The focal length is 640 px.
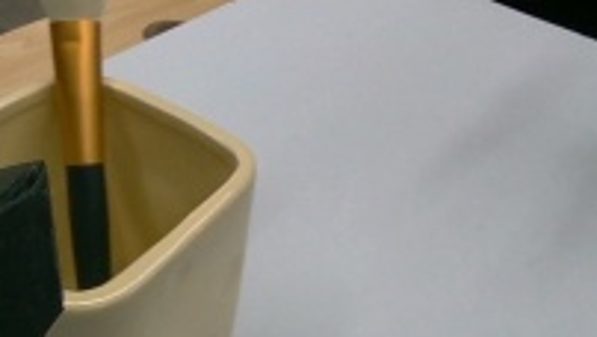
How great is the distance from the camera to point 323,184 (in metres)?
0.369

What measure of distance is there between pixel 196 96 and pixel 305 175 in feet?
0.321

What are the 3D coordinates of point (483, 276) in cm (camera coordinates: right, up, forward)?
(9.6, -5.6, 33.2)

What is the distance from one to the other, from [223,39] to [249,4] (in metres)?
0.067

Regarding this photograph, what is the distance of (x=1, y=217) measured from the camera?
0.072m

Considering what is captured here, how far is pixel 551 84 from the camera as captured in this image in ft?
1.645

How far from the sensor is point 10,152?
0.208 m

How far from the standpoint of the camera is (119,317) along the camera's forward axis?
0.503 ft

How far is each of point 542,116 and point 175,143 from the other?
33.0cm

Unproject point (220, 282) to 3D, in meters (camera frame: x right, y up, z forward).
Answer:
(-0.025, -0.036, 0.203)

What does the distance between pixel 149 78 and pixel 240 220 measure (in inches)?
9.97

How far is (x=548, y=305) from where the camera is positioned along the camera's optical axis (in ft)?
1.058

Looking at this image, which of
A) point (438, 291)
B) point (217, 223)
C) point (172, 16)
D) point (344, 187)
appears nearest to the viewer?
point (217, 223)

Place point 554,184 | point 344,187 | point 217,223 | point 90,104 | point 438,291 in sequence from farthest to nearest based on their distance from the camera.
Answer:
1. point 554,184
2. point 344,187
3. point 438,291
4. point 90,104
5. point 217,223

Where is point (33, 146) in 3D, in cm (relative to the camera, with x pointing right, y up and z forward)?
(-8.9, 0.7, 21.7)

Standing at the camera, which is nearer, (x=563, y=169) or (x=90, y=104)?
(x=90, y=104)

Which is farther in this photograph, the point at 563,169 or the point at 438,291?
the point at 563,169

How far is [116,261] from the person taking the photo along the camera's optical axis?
25.6 centimetres

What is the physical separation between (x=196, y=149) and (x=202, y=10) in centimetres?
37.3

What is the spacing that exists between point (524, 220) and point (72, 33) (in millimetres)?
272

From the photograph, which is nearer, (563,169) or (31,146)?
(31,146)

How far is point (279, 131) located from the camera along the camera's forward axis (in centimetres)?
40.1

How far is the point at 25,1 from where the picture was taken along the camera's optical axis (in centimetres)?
189.4
